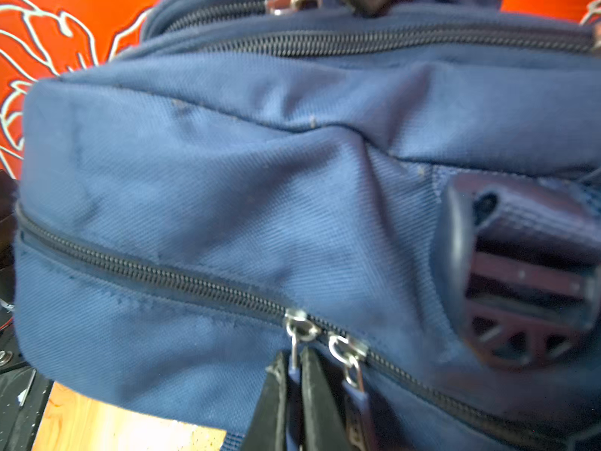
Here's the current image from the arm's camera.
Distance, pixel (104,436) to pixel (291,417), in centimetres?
approx. 23.9 centimetres
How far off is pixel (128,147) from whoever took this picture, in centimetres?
approx. 7.8 centimetres
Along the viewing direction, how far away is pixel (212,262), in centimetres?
approx. 8.5 centimetres
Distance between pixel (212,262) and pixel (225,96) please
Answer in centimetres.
approx. 5.0 centimetres
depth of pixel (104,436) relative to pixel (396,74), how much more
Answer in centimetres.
approx. 13.4 centimetres
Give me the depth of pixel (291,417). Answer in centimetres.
approx. 7.5 centimetres
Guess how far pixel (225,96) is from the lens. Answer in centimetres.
approx. 7.8 centimetres
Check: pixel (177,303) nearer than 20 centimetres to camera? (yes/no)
yes
